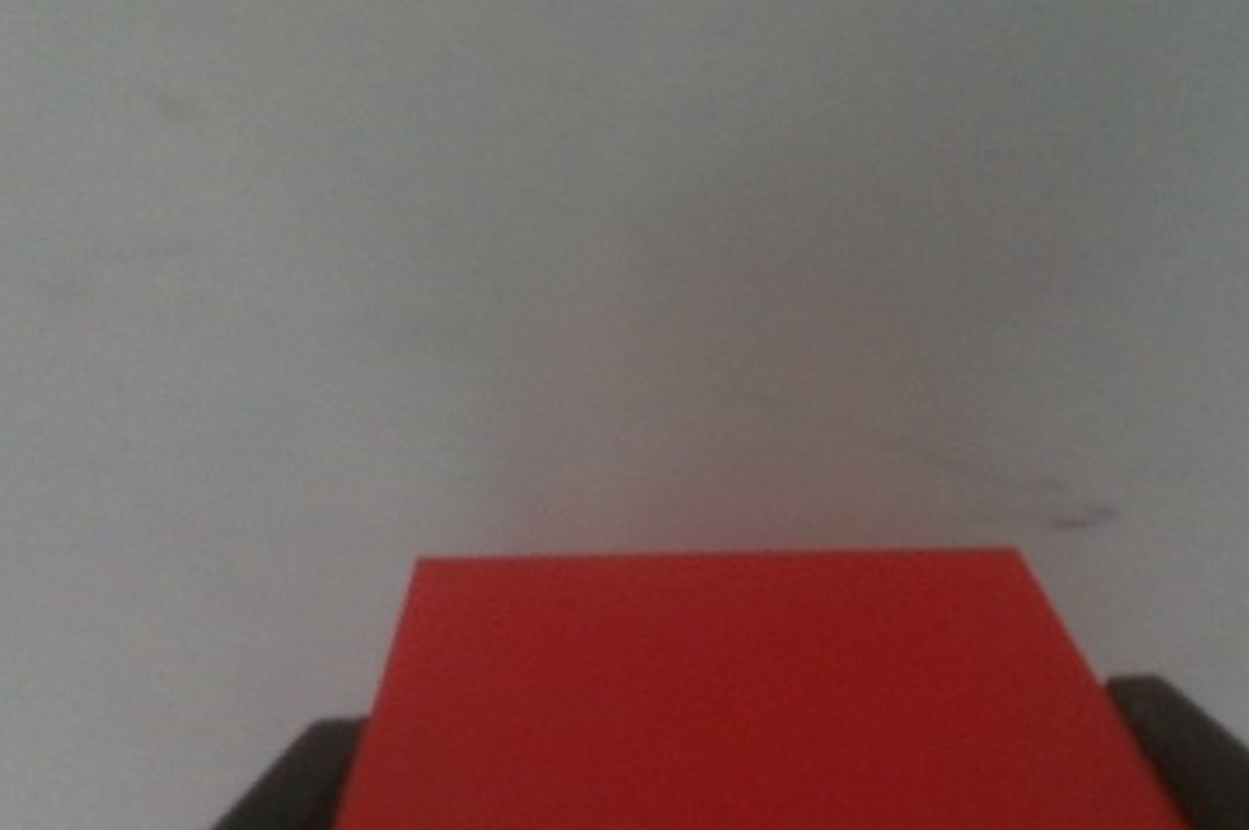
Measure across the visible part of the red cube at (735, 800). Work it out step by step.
Actual size ≈ 5.2 cm
Edge pixels: (343, 800), (1167, 800)
Apparent size = 1167 − 343 = 824 px
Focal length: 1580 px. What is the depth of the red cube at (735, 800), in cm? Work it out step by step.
Distance = focal length × actual size ÷ apparent size = 1580 × 5.2 ÷ 824 = 10.0 cm
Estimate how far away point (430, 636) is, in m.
0.123
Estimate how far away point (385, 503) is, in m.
0.145
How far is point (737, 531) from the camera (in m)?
0.148
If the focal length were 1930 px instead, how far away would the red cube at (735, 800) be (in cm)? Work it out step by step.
Distance = focal length × actual size ÷ apparent size = 1930 × 5.2 ÷ 824 = 12.2 cm
